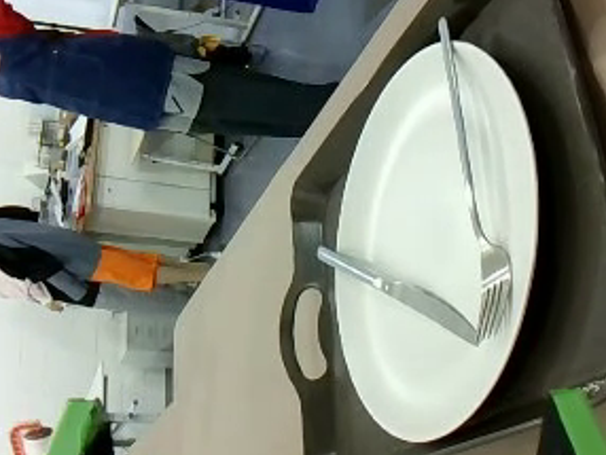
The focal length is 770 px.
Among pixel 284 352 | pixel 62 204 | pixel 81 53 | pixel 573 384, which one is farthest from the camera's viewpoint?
pixel 62 204

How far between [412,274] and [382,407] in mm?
94

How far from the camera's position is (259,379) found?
33.80 inches

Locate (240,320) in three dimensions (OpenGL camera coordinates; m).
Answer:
(-0.079, -0.117, -0.960)

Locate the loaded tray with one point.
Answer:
(583, 168)

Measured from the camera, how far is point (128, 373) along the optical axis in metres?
4.590

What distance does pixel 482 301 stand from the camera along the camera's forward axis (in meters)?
0.428

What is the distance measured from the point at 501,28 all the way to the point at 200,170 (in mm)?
4587

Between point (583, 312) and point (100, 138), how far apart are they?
4628 mm

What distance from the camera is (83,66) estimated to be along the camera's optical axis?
2311 mm

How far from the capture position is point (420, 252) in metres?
0.509

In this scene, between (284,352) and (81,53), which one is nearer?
(284,352)

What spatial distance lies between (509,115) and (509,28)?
7.0cm

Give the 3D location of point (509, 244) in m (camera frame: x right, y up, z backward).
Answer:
(0.113, -0.009, -0.410)

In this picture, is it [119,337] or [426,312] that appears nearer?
[426,312]

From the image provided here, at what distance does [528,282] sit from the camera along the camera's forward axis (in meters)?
0.372

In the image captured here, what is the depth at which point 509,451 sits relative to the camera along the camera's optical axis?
413 mm

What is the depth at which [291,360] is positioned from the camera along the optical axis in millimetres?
678
